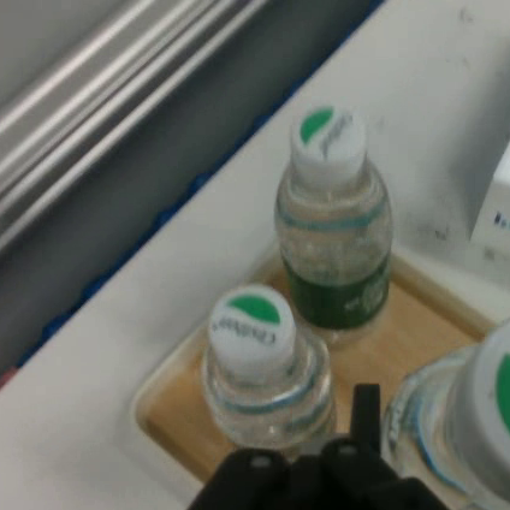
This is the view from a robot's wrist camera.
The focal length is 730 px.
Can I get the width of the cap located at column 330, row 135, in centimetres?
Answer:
3.1
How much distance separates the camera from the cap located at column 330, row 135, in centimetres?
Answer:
30.5
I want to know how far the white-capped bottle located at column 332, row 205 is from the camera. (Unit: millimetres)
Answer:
324
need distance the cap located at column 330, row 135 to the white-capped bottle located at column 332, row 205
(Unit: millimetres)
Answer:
33
